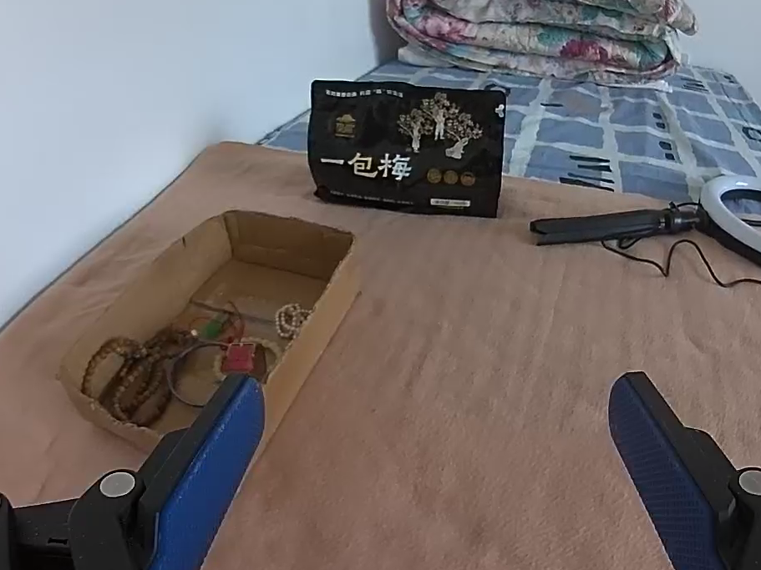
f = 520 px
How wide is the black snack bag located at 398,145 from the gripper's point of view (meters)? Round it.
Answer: 0.15 meters or so.
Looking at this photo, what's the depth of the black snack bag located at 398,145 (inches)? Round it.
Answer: I'd say 23 inches.
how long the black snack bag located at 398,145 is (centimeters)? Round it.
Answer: My estimate is 23 centimeters.
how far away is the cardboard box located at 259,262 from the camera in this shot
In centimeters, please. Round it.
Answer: The depth is 52 centimeters.
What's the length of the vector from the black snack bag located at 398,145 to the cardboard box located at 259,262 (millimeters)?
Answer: They're about 208 millimeters apart.
